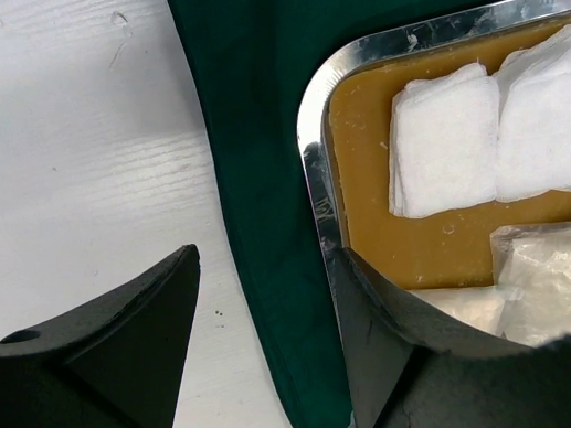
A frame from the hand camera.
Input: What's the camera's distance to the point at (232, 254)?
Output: Approx. 23.3cm
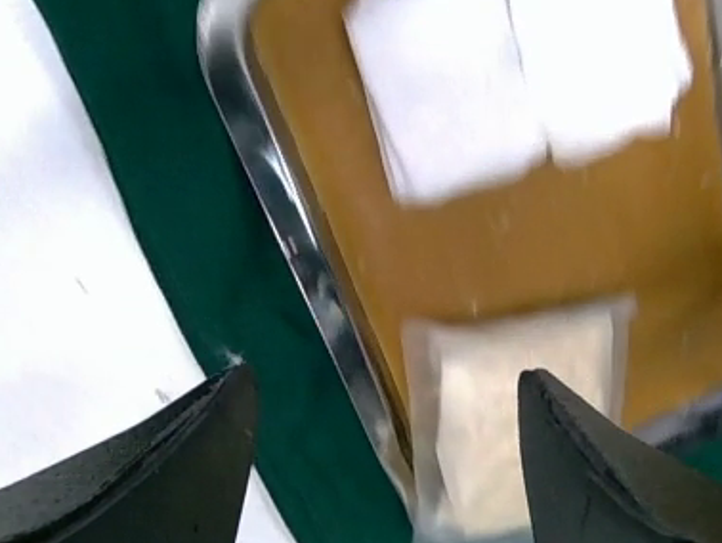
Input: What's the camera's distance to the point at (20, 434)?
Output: Approx. 27.7cm
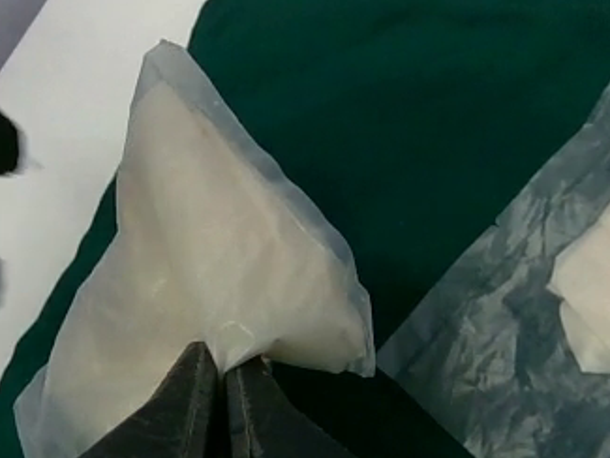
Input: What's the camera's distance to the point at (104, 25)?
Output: Approx. 37.2cm
